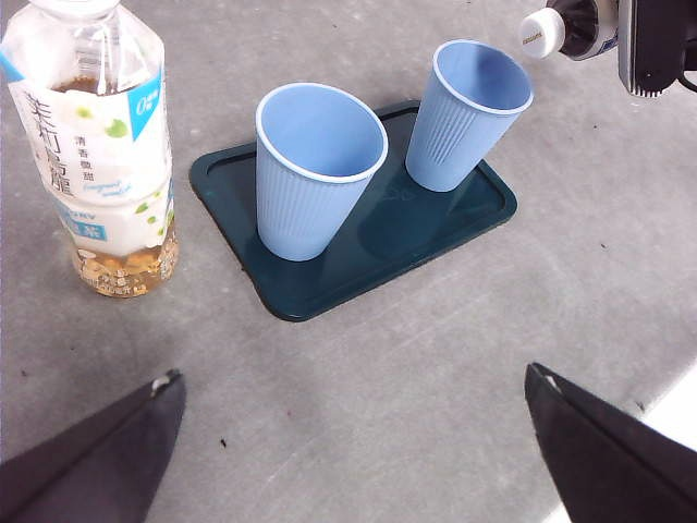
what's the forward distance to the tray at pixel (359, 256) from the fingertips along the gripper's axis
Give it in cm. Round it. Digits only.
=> 27
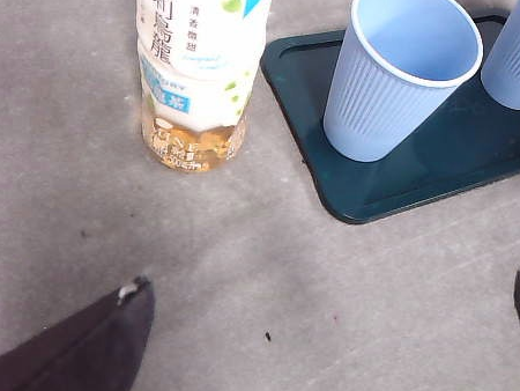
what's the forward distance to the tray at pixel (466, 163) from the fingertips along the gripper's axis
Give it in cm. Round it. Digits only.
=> 28
